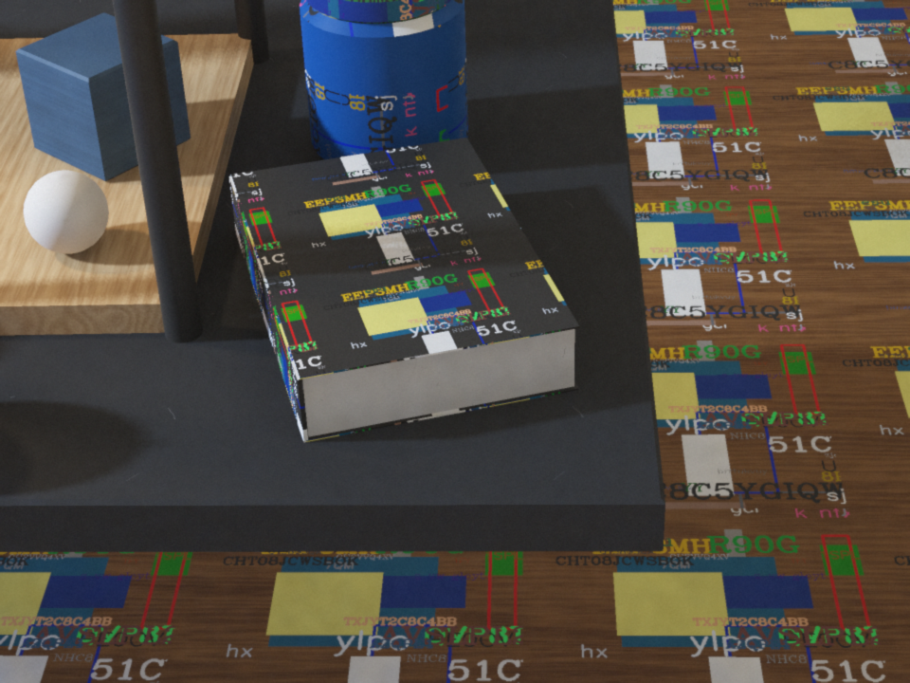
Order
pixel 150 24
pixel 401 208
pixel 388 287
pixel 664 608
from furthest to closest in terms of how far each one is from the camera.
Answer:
pixel 664 608 > pixel 401 208 > pixel 388 287 > pixel 150 24

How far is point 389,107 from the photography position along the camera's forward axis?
35.70 inches

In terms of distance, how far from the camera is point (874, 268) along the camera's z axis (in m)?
2.127

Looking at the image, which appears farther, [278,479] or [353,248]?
[353,248]

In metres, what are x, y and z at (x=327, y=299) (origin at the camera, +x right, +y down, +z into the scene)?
(-0.058, -0.019, 0.776)

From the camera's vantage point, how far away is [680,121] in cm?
246.4

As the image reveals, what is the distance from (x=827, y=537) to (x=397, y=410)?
1062 mm

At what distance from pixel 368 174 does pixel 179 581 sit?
918 millimetres

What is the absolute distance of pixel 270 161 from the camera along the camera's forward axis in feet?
3.140

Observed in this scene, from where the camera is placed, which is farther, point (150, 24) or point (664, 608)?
point (664, 608)

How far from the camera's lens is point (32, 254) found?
0.851 metres

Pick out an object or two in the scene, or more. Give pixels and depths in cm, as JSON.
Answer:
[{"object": "block", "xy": [90, 97], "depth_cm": 87.9}]

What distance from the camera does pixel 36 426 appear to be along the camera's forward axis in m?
0.762

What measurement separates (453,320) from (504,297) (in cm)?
2.9

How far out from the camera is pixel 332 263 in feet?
2.627

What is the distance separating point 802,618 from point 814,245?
686 mm

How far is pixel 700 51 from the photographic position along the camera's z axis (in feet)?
8.704

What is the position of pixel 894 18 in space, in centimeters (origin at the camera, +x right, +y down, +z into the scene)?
(70.7, -51.9, 273.1)
